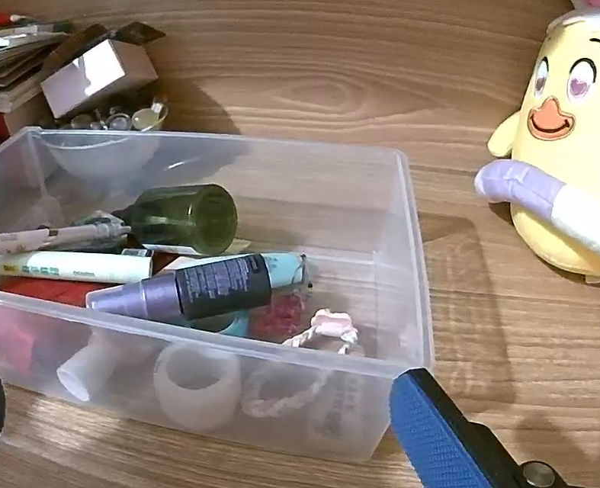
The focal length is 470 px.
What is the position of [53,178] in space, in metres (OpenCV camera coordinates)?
(-0.174, -0.048, 0.301)

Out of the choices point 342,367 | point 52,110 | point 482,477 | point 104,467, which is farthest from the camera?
point 52,110

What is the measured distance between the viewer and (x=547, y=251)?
11.07 inches

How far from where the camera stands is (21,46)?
282 mm

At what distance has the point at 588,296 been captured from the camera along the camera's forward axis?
11.24 inches

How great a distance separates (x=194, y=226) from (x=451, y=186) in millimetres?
237

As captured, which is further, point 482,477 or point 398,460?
point 398,460

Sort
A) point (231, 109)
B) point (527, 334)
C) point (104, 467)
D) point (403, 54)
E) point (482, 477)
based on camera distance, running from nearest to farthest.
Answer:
point (482, 477)
point (104, 467)
point (527, 334)
point (403, 54)
point (231, 109)

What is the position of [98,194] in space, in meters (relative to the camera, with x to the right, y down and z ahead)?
(-0.139, -0.035, 0.306)

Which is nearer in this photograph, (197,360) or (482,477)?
(482,477)

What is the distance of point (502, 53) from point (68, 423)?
399mm

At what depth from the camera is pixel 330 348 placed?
0.796 ft

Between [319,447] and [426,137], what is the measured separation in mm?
292

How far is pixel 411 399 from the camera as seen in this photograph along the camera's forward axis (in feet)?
0.353

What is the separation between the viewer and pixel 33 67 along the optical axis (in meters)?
0.305

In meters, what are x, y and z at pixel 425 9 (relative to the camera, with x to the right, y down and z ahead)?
(0.107, -0.181, 0.332)

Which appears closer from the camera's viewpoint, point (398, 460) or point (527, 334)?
point (398, 460)

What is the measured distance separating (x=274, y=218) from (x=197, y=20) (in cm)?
18.8

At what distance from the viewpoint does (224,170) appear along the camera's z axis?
0.287 m

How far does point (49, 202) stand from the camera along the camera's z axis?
12.21 inches

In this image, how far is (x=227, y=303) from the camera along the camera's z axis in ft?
0.709

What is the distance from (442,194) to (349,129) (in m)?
0.097

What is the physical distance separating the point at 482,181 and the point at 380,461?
0.655 ft
